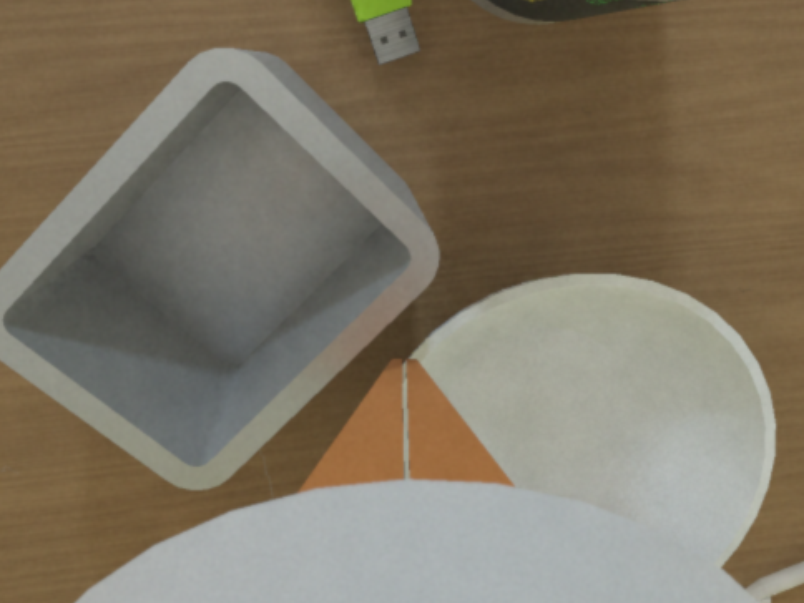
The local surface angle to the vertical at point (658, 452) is 46°.
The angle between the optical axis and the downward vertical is 20°.
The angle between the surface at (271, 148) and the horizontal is 0°.
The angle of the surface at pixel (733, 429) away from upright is 27°.
